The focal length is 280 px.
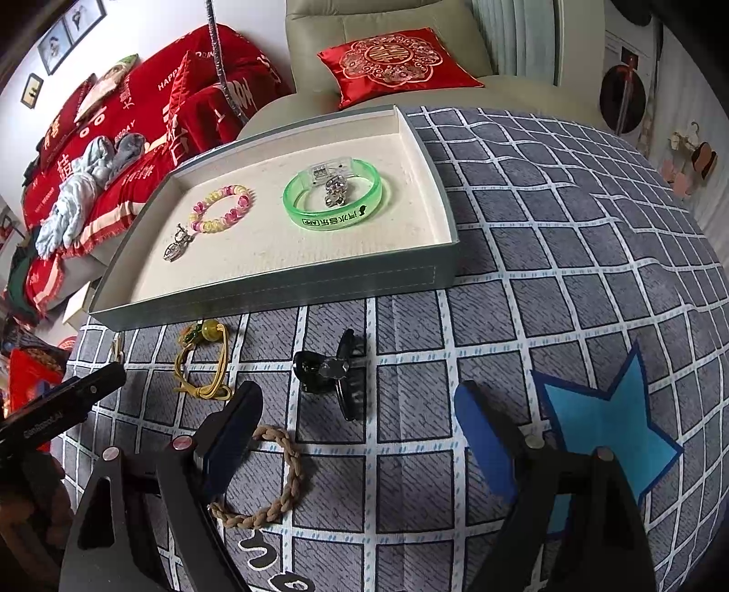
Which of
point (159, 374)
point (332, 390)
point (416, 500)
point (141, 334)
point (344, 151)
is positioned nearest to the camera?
point (416, 500)

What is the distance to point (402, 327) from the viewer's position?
5.59 inches

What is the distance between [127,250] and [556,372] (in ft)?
1.182

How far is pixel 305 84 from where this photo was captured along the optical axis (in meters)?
0.771

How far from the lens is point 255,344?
0.153m

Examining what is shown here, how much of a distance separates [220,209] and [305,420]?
21.0 cm

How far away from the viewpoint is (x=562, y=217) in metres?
0.161

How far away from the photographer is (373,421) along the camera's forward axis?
0.121 meters

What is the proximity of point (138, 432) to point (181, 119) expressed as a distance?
32.82 inches

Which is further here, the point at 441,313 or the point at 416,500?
the point at 441,313

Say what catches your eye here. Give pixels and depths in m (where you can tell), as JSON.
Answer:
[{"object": "yellow bracelet", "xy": [203, 364]}, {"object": "braided tan band", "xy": [269, 478]}, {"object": "pink-and-yellow bead bracelet", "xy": [221, 208]}, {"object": "shallow grey-green tray", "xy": [283, 292], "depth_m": 0.146}, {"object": "green bangle", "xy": [333, 201]}, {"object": "red cushion", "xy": [397, 59]}]

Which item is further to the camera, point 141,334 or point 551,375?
point 141,334

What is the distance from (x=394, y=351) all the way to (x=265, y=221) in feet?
0.474

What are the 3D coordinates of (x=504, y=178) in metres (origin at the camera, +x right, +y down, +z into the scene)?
(0.123, -0.111, 0.190)

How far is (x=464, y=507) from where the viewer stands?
9.3 cm

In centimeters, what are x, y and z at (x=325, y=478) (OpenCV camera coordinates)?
(-1.4, 7.6, 11.1)

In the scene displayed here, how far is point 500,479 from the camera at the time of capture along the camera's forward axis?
0.063 m

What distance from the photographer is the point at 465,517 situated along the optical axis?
3.55 inches
